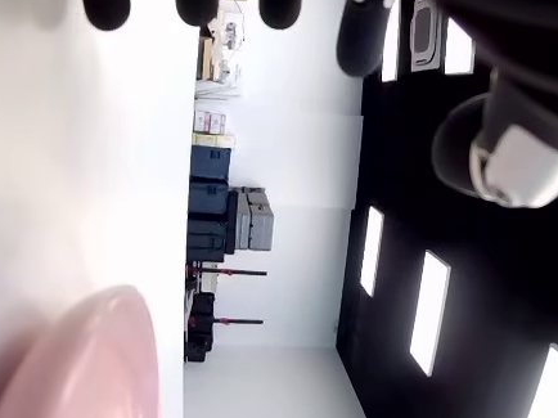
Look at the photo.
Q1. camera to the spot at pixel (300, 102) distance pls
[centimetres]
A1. 382 cm.

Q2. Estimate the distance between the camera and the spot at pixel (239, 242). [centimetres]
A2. 375 cm.

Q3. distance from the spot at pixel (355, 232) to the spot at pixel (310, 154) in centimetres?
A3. 69 cm.

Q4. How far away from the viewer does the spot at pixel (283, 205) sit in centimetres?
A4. 396 cm.

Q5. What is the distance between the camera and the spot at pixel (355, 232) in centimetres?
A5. 408 cm.

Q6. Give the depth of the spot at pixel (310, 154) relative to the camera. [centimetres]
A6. 392 cm.

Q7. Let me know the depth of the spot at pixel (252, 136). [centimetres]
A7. 383 cm.

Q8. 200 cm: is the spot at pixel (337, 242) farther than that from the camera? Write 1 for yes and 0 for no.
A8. 1

